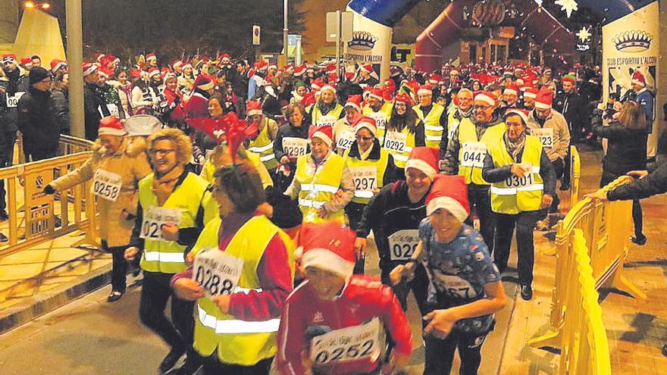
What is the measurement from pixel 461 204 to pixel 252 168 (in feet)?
4.14

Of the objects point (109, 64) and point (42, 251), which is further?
point (109, 64)

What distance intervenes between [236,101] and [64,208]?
381 inches

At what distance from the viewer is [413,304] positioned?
26.8ft

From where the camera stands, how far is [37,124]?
10.9 m

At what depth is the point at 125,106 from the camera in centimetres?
1573

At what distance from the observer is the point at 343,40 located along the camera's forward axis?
56.7 ft

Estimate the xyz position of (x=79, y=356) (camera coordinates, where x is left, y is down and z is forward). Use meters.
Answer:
(2.15, 1.44, 6.59)

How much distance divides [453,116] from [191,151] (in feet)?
23.2

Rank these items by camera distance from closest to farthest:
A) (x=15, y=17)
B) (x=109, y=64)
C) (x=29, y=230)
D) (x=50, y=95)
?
(x=29, y=230) → (x=50, y=95) → (x=109, y=64) → (x=15, y=17)

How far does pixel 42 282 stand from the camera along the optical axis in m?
8.41

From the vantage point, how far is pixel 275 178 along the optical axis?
996 centimetres

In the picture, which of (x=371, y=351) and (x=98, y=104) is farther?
(x=98, y=104)

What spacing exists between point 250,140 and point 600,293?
15.3 feet

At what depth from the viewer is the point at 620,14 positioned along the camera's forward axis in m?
17.6

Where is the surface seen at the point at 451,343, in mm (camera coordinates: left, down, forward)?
(-726, 962, 4777)

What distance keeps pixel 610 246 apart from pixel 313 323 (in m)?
5.28

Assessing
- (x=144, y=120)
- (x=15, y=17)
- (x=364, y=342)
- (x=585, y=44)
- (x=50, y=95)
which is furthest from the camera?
(x=585, y=44)

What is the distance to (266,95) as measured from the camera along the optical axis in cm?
1512

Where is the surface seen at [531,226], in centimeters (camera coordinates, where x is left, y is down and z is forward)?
(-203, 40, 793)

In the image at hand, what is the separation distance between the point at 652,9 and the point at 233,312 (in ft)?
52.3

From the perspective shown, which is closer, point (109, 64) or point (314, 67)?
point (109, 64)

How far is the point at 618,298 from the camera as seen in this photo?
8.41m
